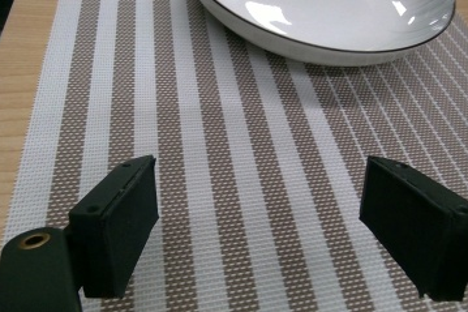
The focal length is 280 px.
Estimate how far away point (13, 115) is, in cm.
13.5
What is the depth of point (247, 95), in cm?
15.8
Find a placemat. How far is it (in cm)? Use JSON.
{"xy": [245, 170], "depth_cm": 13.4}
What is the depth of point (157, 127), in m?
0.141
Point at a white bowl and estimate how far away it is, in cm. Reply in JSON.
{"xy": [330, 25], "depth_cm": 20.0}
